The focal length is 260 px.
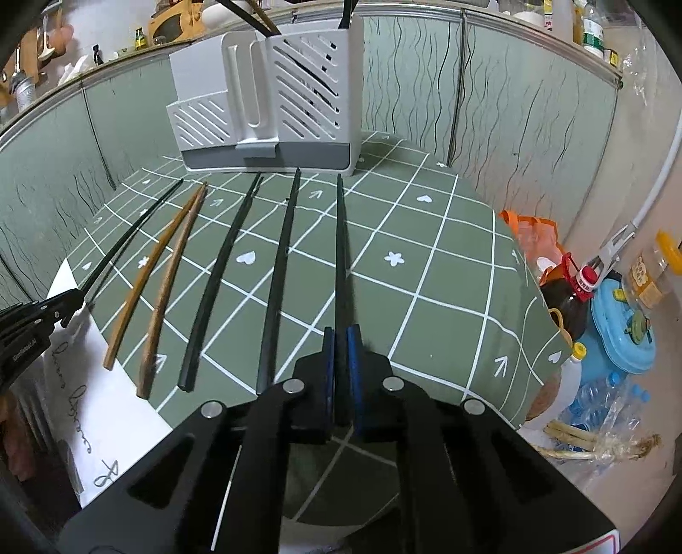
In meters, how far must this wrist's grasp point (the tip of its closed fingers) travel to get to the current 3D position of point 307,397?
0.053

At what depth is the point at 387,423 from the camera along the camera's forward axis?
0.221 ft

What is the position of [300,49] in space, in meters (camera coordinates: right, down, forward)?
(-0.036, -0.210, 0.177)

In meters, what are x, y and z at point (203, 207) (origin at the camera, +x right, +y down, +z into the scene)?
(-0.145, -0.070, 0.248)

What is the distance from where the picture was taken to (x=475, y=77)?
0.421 m

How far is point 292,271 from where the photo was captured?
183 mm

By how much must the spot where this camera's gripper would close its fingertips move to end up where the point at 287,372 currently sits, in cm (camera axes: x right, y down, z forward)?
(-2.9, 1.8, 0.4)

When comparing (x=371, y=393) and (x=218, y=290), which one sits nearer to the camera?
(x=371, y=393)

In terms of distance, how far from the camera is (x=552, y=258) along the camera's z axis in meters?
0.491

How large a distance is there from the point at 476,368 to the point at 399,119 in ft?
2.184

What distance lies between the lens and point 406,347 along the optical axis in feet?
0.463

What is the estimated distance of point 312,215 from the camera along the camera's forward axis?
0.742 ft

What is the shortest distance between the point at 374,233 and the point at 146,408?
20.8cm

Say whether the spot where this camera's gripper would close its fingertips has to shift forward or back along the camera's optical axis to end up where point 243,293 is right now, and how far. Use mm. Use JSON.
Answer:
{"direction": "forward", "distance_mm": 40}

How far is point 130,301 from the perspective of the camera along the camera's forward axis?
0.522 feet

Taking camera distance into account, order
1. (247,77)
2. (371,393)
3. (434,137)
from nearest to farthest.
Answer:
(371,393) → (247,77) → (434,137)

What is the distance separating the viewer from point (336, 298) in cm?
16.4

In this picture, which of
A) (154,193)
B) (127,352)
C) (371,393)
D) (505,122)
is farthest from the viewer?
(505,122)

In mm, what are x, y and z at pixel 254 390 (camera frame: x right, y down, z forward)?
(-45, 63, 126)

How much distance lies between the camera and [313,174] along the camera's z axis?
280mm

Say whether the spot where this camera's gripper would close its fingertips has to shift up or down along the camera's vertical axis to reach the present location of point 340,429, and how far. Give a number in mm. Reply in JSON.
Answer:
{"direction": "down", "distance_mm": 39}

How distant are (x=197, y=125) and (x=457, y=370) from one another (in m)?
0.361

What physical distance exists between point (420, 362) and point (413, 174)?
23.0 centimetres

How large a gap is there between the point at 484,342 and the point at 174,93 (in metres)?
1.086

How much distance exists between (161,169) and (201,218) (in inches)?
9.00

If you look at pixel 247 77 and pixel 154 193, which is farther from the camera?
pixel 154 193

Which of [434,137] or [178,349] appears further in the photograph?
[434,137]
